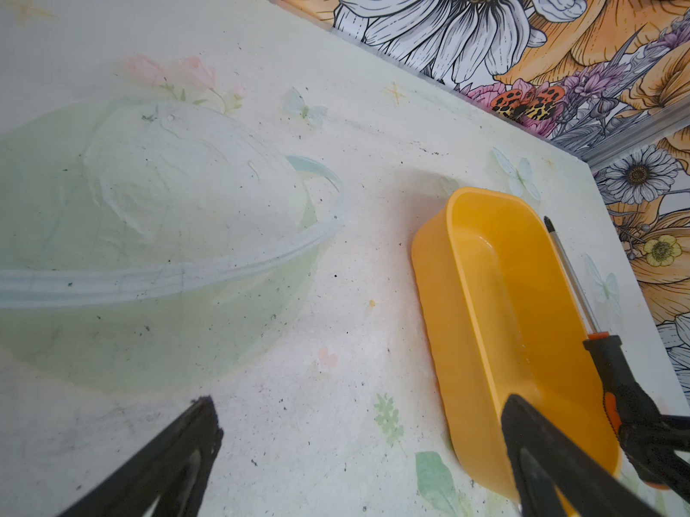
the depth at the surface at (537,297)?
31.1 centimeters

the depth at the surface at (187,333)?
18.5 centimeters

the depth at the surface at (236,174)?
23.4 centimeters

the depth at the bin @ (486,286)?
32.9 centimeters

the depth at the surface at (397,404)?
23.3 centimeters

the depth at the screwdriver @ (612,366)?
21.4 centimeters

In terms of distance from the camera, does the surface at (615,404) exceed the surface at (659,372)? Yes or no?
no

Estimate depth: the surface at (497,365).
29.7 centimeters

